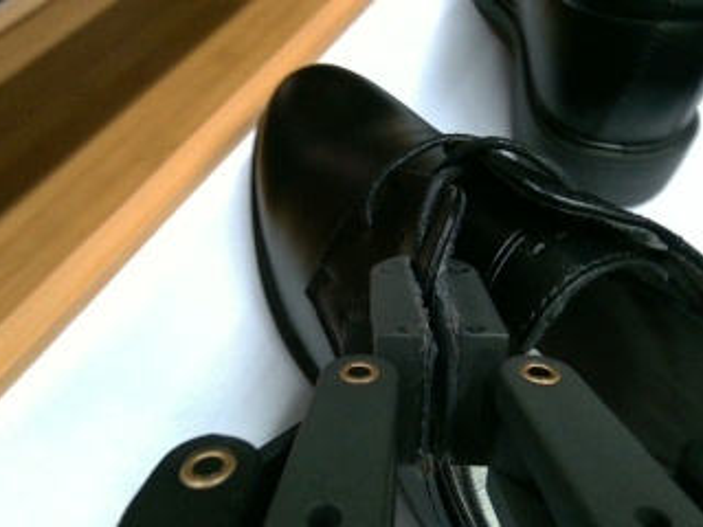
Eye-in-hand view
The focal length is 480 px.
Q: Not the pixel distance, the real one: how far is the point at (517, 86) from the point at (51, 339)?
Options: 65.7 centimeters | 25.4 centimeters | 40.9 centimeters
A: 25.4 centimeters
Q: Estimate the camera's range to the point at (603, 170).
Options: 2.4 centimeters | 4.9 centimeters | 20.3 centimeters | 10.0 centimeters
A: 20.3 centimeters
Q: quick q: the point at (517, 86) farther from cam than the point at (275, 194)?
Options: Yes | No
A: Yes
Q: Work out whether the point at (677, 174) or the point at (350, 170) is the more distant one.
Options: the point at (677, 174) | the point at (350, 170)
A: the point at (677, 174)
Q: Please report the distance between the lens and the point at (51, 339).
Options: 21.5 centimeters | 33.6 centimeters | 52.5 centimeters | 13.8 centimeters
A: 21.5 centimeters
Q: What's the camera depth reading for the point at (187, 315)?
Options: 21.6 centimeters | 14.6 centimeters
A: 21.6 centimeters
